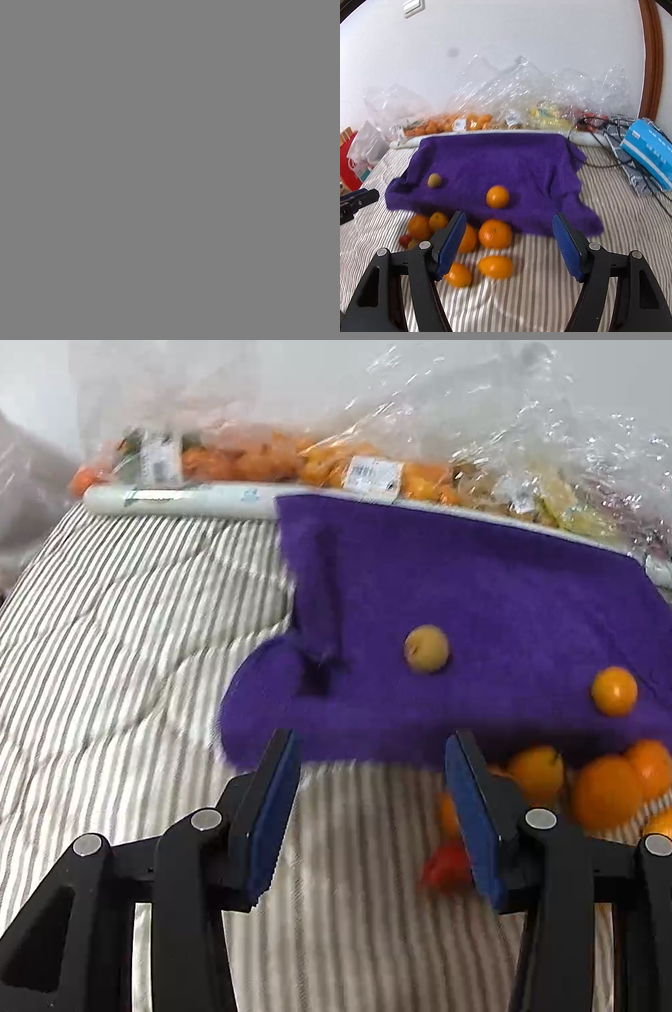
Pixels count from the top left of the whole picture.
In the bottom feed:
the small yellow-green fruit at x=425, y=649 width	2.8 centimetres
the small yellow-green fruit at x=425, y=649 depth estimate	24.2 centimetres
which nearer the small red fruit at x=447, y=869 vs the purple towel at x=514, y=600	the small red fruit
